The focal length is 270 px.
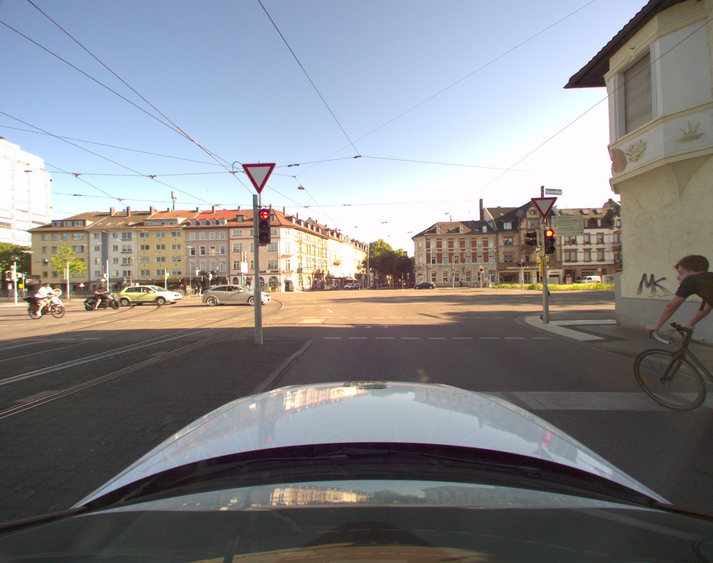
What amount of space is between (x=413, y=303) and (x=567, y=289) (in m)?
21.5

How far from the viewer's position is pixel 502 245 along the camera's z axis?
57250 mm

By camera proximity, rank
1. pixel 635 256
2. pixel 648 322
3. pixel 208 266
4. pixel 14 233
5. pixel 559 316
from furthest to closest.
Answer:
pixel 14 233
pixel 208 266
pixel 559 316
pixel 635 256
pixel 648 322

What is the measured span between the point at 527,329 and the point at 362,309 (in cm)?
732

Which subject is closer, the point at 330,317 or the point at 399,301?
the point at 330,317

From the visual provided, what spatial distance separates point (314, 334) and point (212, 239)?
60396mm

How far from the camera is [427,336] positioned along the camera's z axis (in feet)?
23.9

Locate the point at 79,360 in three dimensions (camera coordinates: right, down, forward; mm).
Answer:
(-5503, 1558, 5204)

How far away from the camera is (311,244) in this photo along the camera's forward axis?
6793cm

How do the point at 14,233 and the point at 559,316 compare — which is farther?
the point at 14,233

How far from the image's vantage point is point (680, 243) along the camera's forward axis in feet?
20.2

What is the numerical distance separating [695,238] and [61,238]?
9106cm

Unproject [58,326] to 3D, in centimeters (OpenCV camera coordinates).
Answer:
(-1129, 173, 993)

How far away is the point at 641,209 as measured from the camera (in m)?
6.99

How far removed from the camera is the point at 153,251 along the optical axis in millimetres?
58490

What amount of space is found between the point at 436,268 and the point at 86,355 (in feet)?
185

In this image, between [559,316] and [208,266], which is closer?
[559,316]

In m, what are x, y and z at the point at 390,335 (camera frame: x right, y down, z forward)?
(0.81, 1.51, 7.41)

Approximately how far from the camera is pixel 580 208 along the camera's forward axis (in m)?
59.8

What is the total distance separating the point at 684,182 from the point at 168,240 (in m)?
72.4

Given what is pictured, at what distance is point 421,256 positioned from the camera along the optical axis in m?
58.5

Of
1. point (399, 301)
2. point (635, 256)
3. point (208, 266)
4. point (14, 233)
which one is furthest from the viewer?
point (14, 233)

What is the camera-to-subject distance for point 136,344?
21.5ft
